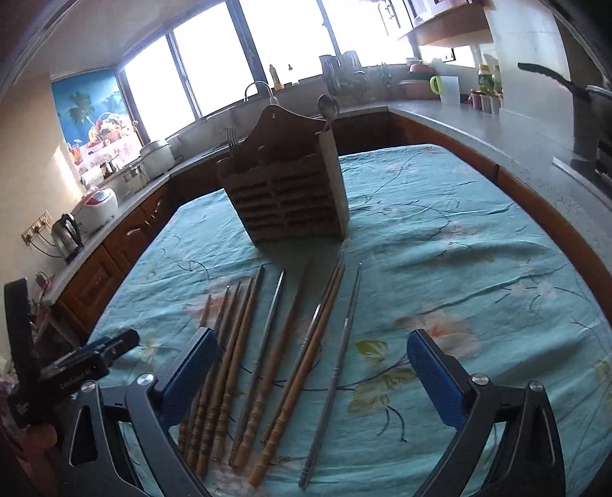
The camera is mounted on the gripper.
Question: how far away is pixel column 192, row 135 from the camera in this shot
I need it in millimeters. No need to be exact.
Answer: 1599

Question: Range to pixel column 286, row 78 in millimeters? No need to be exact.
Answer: 1356

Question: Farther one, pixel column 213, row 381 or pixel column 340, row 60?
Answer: pixel column 340, row 60

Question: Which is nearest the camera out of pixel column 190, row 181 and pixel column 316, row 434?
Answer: pixel column 316, row 434

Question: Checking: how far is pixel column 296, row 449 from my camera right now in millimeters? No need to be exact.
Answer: 130

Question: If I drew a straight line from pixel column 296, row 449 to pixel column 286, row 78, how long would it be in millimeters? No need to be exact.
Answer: 1949

